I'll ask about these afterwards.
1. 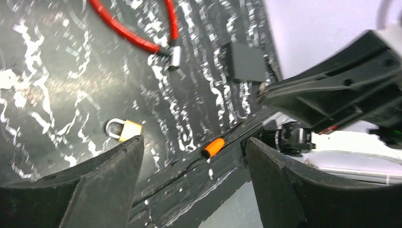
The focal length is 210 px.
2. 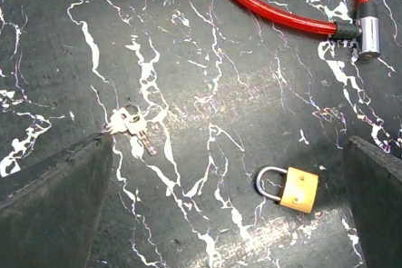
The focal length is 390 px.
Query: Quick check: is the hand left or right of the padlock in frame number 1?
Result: right
